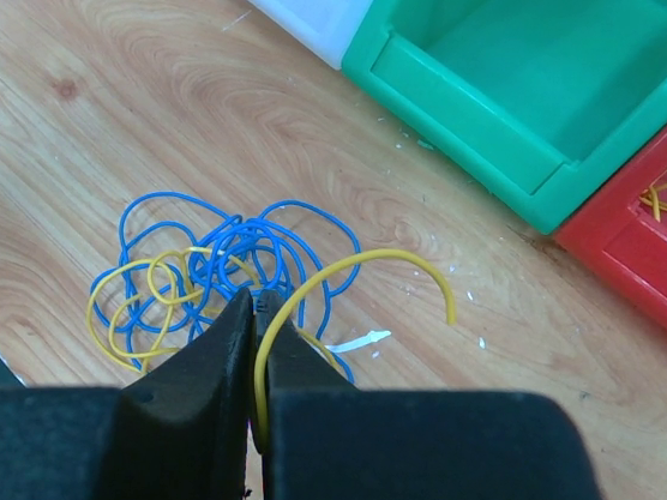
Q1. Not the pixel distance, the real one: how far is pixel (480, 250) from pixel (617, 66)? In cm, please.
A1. Roughly 13.0 cm

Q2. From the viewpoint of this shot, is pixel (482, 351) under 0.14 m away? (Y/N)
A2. N

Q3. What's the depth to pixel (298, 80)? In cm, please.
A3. Roughly 27.7 cm

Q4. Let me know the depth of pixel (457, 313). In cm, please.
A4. Roughly 23.4 cm

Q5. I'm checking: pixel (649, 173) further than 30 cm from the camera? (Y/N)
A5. N

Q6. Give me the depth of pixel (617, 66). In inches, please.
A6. Roughly 11.1 in

